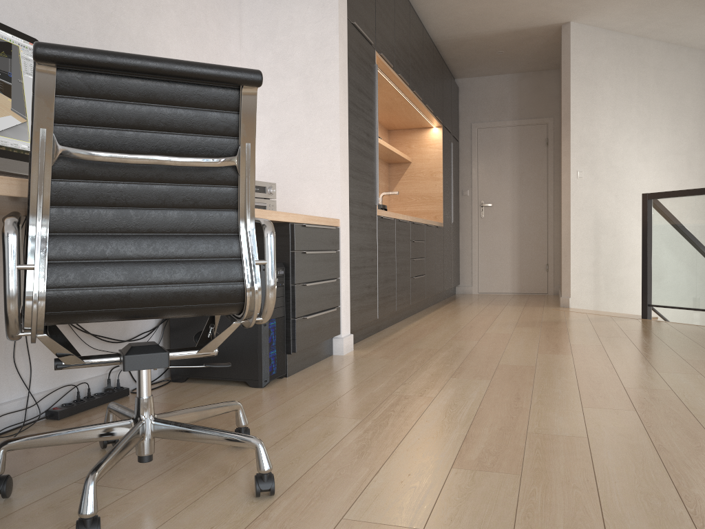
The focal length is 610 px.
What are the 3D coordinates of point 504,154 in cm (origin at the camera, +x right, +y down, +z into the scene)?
(188, -135, 751)

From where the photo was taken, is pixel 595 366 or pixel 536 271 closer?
pixel 595 366

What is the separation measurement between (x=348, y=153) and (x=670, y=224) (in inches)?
109

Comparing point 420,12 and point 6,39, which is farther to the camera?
point 420,12

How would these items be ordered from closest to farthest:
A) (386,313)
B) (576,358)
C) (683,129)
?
1. (576,358)
2. (386,313)
3. (683,129)

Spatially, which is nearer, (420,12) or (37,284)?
(37,284)

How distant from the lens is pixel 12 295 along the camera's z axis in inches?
48.8

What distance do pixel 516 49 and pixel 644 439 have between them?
218 inches

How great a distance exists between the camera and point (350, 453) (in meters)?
1.75

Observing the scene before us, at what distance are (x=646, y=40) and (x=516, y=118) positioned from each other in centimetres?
166

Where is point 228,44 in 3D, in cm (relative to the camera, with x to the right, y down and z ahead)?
(-69, -122, 339)

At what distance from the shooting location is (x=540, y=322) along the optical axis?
4.71 m

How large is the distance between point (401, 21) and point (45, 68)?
3.94 m

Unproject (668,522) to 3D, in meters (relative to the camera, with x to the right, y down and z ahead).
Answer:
(0.67, 0.55, 1.30)

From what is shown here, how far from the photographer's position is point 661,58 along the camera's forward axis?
6.33 metres

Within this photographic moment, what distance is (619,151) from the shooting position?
6.07 meters

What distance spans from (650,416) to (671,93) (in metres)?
5.42

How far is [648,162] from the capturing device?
247 inches

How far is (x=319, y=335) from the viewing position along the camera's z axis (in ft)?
10.1

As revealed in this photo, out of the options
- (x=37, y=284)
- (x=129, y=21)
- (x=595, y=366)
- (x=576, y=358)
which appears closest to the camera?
(x=37, y=284)

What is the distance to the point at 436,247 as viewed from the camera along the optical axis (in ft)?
20.3

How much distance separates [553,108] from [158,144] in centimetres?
680

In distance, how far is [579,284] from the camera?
5860 mm
